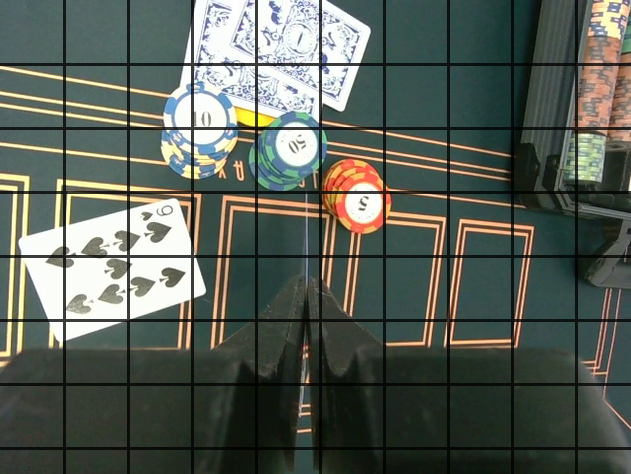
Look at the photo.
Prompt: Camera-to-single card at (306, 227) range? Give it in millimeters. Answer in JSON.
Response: {"result_mm": 263}

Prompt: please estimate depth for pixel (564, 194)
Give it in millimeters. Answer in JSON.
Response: {"result_mm": 271}

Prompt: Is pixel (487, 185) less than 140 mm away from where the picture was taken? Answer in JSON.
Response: {"result": false}

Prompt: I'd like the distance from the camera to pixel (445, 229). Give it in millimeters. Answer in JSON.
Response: {"result_mm": 302}

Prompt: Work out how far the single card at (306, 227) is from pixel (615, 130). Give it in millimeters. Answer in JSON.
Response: {"result_mm": 255}

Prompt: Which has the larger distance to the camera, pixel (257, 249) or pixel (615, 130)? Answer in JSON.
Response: {"result": "pixel (615, 130)"}

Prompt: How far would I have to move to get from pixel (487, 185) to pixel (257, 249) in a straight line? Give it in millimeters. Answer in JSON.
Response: {"result_mm": 191}

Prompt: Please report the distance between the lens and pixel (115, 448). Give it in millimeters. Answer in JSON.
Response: {"result_mm": 29}

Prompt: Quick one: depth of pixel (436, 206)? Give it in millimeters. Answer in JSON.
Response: {"result_mm": 297}

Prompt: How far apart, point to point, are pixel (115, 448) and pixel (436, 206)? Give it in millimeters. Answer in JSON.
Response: {"result_mm": 293}

